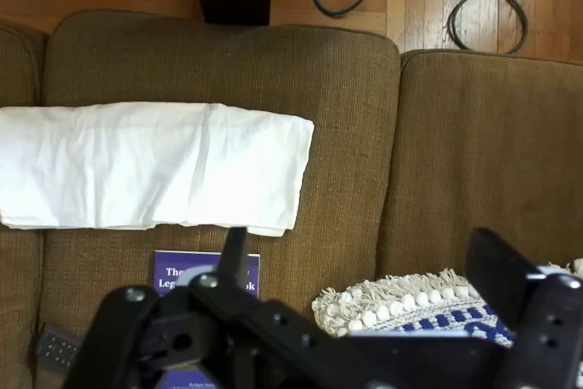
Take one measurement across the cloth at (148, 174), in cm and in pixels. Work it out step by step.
Actual size ≈ 18.2 cm
Edge pixels: (147, 228), (151, 102)
Size in pixels = √((151 − 147)² + (228 − 102)²) = 126 px
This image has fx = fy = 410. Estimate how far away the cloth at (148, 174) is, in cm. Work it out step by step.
Distance from the camera = focal length × actual size ÷ size in pixels = 410 × 18.2 ÷ 126 = 59.2 cm
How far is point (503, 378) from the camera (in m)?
0.073
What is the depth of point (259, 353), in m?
0.090
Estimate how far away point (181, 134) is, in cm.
58.7
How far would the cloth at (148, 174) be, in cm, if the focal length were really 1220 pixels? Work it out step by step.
Distance from the camera = focal length × actual size ÷ size in pixels = 1220 × 18.2 ÷ 126 = 176.2 cm
